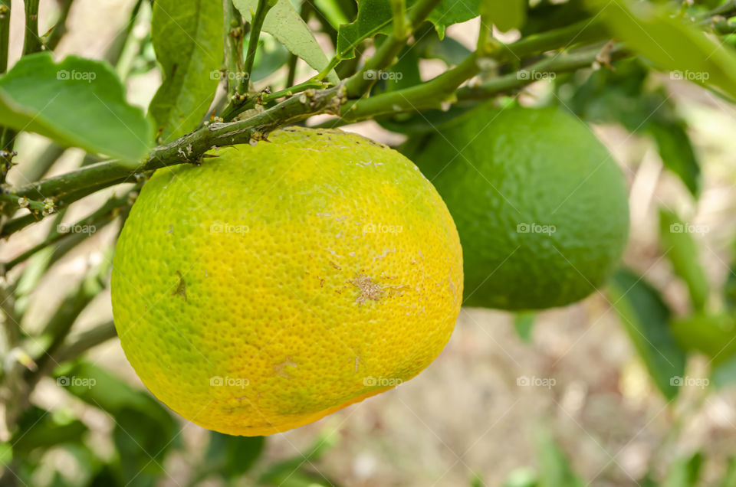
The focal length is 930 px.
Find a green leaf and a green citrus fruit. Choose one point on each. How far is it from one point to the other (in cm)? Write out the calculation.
Green leaf: pixel (648, 329), depth ≈ 38.0 cm
Green citrus fruit: pixel (284, 279), depth ≈ 18.8 cm
Difference in the image plane ≈ 13.5 cm
Depth difference = 38.0 - 18.8 = 19.2 cm
Straight-line distance = sqrt(difference in the image plane^2 + depth difference^2) = sqrt(13.5^2 + 19.2^2) = 23.5 cm
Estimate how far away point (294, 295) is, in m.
0.189
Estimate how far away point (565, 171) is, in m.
0.256
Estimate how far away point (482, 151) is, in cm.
25.8
